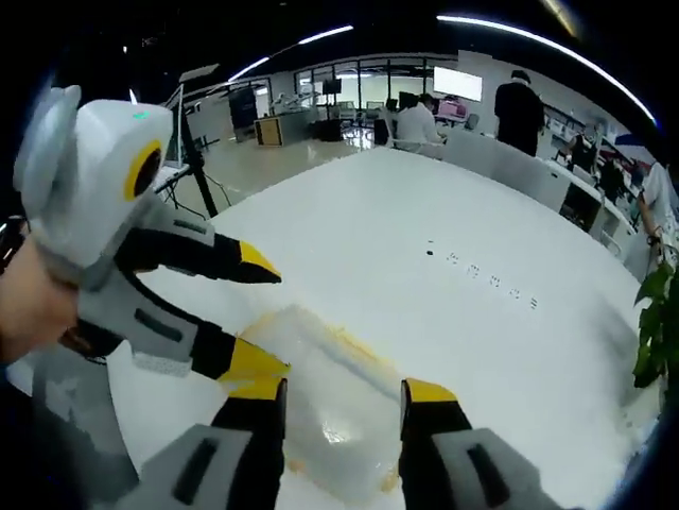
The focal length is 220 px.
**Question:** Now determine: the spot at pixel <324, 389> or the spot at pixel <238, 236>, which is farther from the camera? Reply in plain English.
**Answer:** In terms of distance to the camera, between the spot at pixel <324, 389> and the spot at pixel <238, 236> the larger belongs to the spot at pixel <238, 236>.

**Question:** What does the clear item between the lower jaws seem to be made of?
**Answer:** It seems to be made of thin, translucent plastic.

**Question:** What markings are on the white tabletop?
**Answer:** A row of small dark marks

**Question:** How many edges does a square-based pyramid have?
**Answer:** Eight

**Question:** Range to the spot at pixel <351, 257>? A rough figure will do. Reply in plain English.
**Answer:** The spot at pixel <351, 257> sits 0.37 meters from the camera.

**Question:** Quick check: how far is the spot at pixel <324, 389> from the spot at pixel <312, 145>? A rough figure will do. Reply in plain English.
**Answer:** The distance of the spot at pixel <324, 389> from the spot at pixel <312, 145> is about 4.75 meters.

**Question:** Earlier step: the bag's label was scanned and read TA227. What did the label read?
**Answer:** TA227

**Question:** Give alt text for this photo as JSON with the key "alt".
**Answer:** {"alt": "Fisheye view of yellow-tipped grippers over a white table in an office, with people in the background"}

